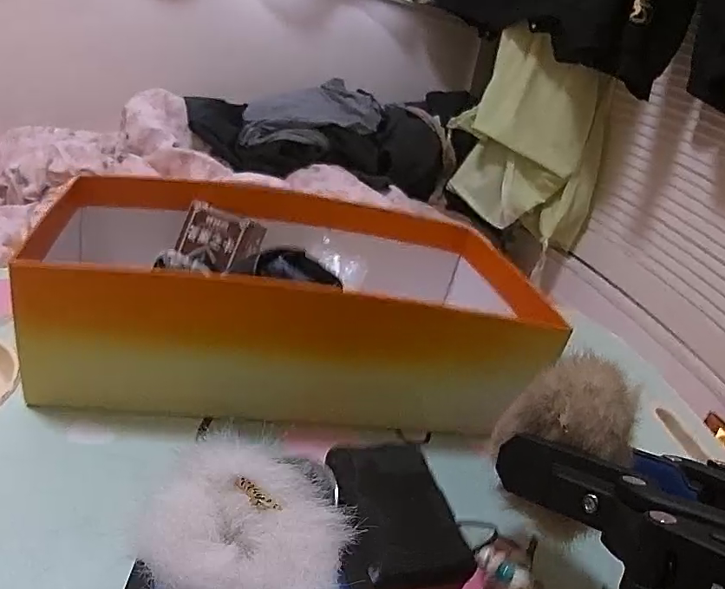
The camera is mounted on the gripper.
- Which is closer to the camera if you compare the spot at [449, 346] and the spot at [316, 153]?
- The spot at [449, 346].
- Which is closer to the camera if you compare the spot at [64, 447] and the spot at [388, 585]?
- The spot at [388, 585].
- Which is closer to the camera if you compare the spot at [232, 258] and the spot at [389, 582]?
- The spot at [389, 582].
- Report the depth value at the spot at [636, 356]. In cm, please.
- 43.3 cm.
